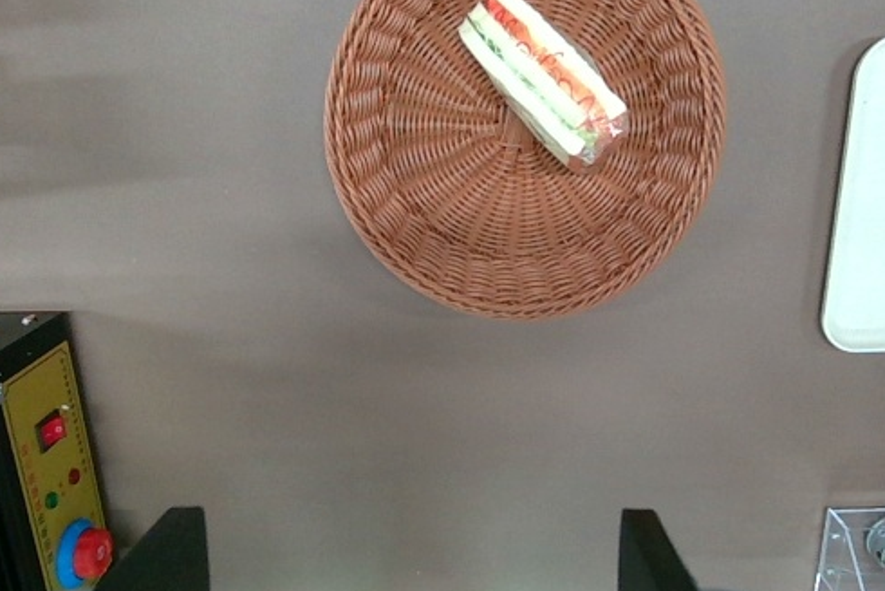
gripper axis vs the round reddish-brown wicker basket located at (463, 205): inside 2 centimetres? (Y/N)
N
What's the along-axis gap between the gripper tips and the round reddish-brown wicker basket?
42.3 centimetres
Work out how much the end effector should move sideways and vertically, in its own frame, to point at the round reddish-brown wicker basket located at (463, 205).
0.8 centimetres right / 5.6 centimetres up
